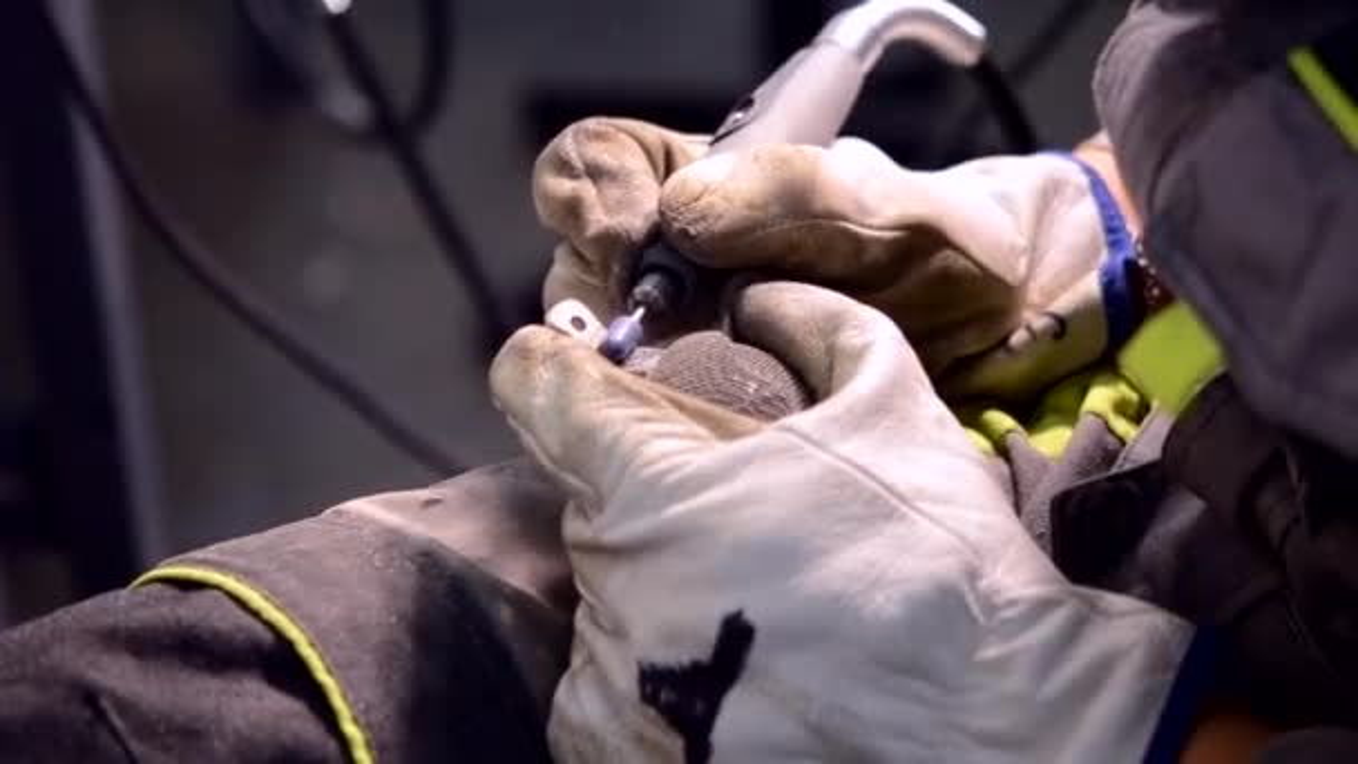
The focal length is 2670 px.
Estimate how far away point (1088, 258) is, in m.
0.940
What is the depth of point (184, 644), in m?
0.766
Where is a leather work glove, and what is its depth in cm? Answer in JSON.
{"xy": [852, 240], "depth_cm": 87.1}
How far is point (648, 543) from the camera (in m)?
0.763
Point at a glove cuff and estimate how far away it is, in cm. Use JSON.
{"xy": [1115, 260], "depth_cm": 93.3}
